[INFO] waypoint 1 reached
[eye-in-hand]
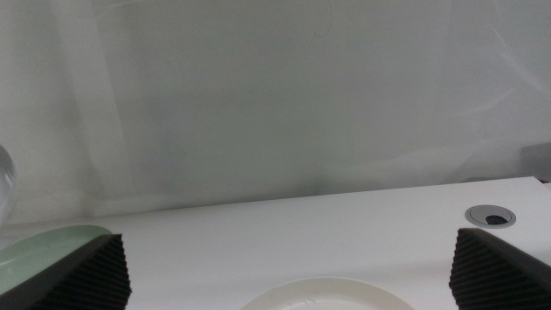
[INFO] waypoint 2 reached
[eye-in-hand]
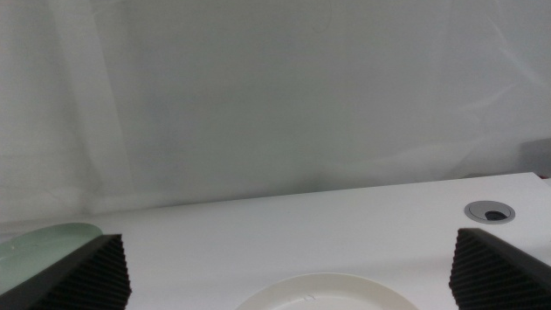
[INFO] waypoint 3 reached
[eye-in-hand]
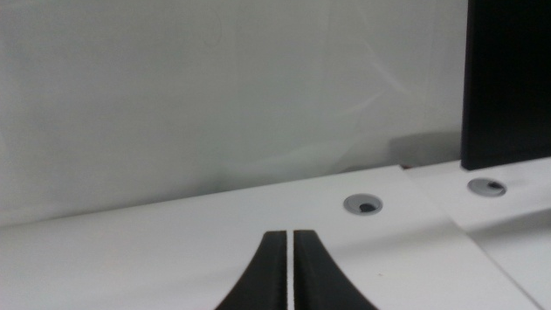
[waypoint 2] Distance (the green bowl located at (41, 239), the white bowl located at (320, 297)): 45 cm
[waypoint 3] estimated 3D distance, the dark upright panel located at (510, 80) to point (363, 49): 25 cm
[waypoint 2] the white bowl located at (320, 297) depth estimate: 39 cm
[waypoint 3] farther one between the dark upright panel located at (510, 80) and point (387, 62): point (387, 62)
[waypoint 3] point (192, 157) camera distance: 64 cm
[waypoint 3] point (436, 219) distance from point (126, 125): 47 cm
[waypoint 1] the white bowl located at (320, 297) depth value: 39 cm
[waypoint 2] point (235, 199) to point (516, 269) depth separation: 56 cm
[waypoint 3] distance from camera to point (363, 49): 65 cm
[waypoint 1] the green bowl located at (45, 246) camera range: 58 cm
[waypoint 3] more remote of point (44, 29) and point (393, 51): point (393, 51)
